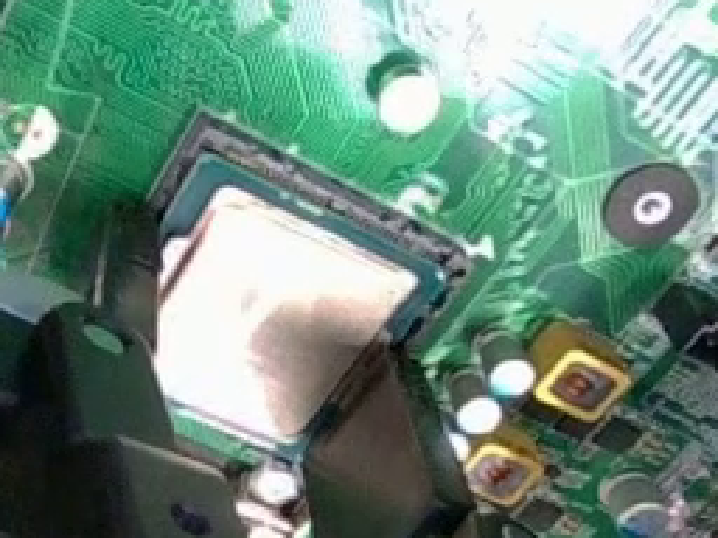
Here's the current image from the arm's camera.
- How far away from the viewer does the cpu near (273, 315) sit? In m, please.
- Depth: 0.150 m.
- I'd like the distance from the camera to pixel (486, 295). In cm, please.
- It's about 16.1 cm away.
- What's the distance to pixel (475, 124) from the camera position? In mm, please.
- 148 mm or so.
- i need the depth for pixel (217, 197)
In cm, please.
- The camera is 14.1 cm from pixel (217, 197).
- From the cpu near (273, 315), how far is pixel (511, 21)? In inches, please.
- roughly 1.8 in
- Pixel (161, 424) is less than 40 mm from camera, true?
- No.
